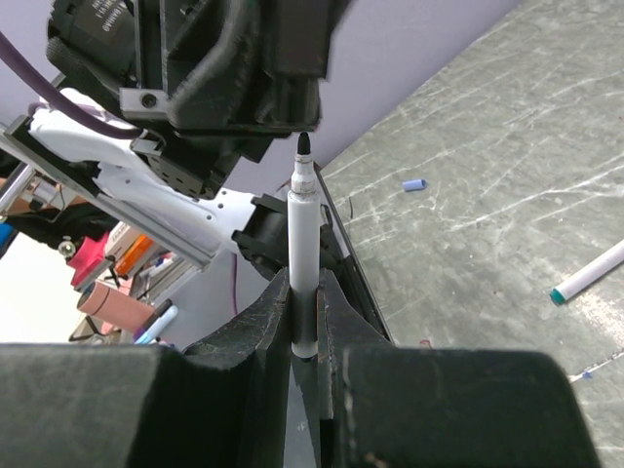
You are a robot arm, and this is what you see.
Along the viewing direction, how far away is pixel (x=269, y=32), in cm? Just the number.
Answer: 8.3
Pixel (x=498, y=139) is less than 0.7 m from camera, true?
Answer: yes
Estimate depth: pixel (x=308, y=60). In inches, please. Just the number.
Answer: 3.2
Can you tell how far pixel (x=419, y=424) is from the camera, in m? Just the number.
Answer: 0.030
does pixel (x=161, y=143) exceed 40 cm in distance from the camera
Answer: no
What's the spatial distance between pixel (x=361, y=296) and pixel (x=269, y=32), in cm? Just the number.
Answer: 40.8
